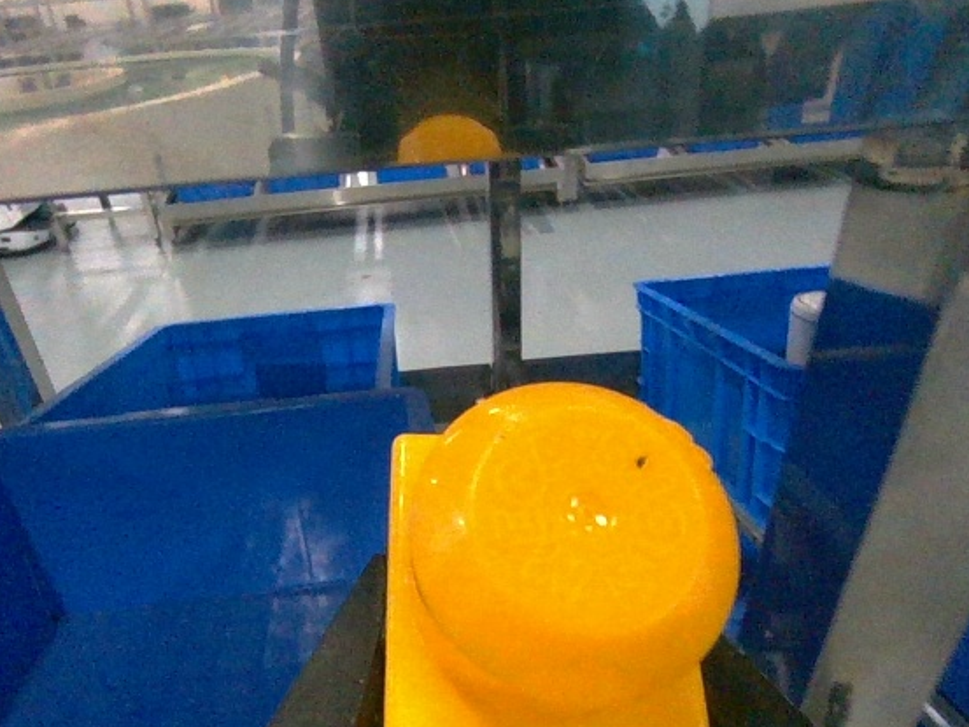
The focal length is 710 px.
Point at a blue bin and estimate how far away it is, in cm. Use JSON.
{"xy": [297, 354], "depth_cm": 99.7}
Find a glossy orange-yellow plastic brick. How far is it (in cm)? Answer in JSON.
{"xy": [566, 552], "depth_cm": 6.1}
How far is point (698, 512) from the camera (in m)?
0.06
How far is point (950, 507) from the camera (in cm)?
16.1
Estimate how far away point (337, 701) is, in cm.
6.6
